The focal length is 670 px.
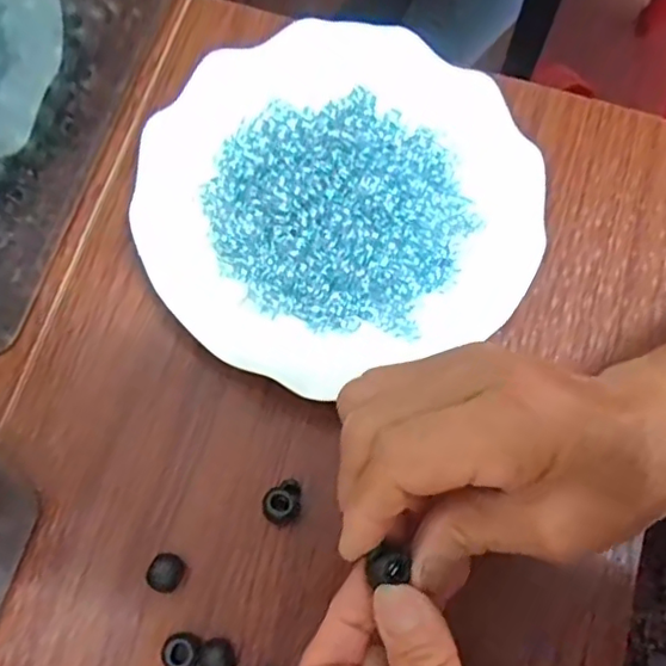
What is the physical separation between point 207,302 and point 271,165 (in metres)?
0.070

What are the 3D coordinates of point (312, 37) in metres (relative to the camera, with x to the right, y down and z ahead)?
(-0.009, -0.142, 0.350)

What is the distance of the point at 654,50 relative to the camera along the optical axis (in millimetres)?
1138

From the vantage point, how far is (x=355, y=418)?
216 millimetres

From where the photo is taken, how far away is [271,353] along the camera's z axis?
29.3 centimetres

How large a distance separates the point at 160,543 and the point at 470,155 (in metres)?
0.229

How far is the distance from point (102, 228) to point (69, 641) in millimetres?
194

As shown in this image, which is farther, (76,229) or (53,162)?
(76,229)

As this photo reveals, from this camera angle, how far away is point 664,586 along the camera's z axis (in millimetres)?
324

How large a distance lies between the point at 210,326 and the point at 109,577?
0.378 ft

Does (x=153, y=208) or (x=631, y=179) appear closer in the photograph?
(x=153, y=208)

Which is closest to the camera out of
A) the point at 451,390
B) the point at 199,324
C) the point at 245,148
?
the point at 451,390

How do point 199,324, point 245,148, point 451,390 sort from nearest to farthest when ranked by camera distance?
point 451,390, point 199,324, point 245,148

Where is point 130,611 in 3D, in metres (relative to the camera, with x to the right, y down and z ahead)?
(-0.085, 0.117, 0.269)

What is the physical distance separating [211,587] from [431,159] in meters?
0.222

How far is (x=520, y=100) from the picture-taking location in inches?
14.59

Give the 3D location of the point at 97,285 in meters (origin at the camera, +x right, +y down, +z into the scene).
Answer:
(-0.113, -0.021, 0.334)

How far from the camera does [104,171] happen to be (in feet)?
1.176

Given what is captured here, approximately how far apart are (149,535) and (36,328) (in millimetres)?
116

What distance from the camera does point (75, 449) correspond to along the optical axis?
0.294m

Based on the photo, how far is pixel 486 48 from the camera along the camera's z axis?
2.599ft

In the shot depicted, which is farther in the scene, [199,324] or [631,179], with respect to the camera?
[631,179]

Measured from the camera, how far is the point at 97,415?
0.300 meters
